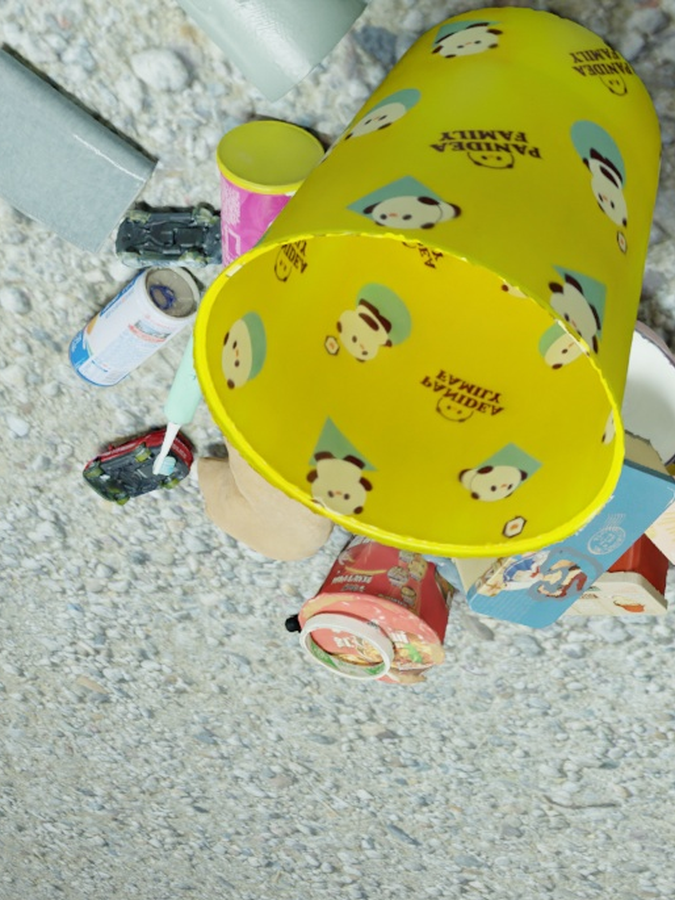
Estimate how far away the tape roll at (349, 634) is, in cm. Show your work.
Endpoints: (300, 632), (393, 662)
Real span: about 8.8 cm
Apparent span = sqrt((393 - 300)^2 + (662 - 632)^2) = 98 px
Focal length: about 1210 px
Depth = focal length * real span / apparent span = 1210 * 8.8 / 98 = 108.7 cm
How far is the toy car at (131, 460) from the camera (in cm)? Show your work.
Endpoints: (89, 485), (194, 445)
Real span: about 10.6 cm
Apparent span = sqrt((194 - 89)^2 + (485 - 445)^2) = 112 px
Depth = focal length * real span / apparent span = 1210 * 10.6 / 112 = 114.5 cm
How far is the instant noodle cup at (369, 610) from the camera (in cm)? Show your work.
Endpoints: (328, 574), (442, 663)
Real span: about 13.4 cm
Apparent span = sqrt((442 - 328)^2 + (663 - 574)^2) = 145 px
Depth = focal length * real span / apparent span = 1210 * 13.4 / 145 = 111.8 cm
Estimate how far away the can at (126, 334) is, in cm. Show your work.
Endpoints: (76, 371), (192, 275)
Real span: about 12.2 cm
Apparent span = sqrt((192 - 76)^2 + (371 - 275)^2) = 151 px
Depth = focal length * real span / apparent span = 1210 * 12.2 / 151 = 97.8 cm
